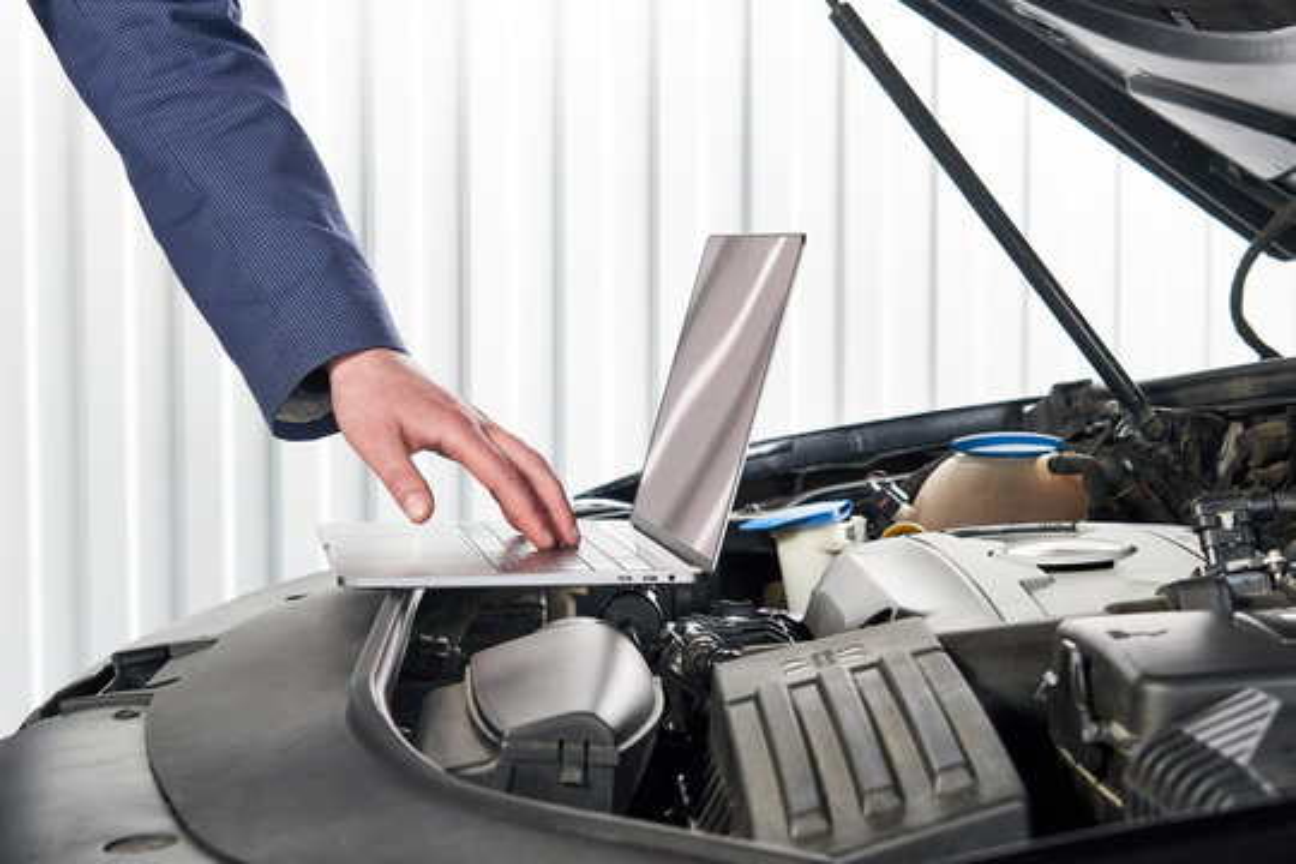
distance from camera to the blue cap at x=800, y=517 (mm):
1601
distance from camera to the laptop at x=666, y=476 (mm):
1617
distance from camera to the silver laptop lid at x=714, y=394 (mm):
1543
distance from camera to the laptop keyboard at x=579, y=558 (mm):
1480
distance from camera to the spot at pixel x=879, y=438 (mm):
2110
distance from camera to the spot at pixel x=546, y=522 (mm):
1550
